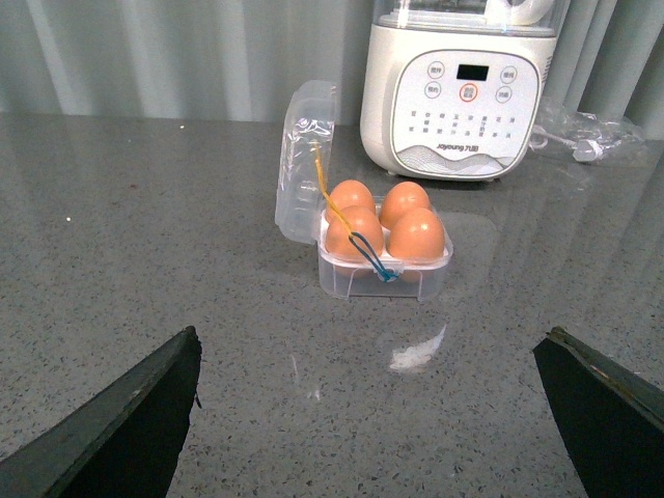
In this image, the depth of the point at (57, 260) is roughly 34 cm.
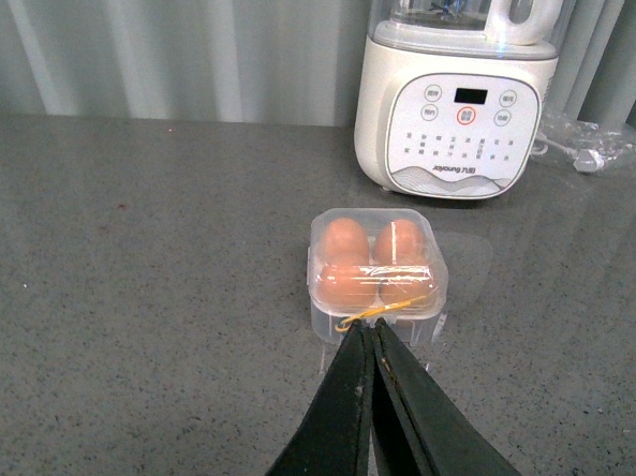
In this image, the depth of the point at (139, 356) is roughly 30 cm.
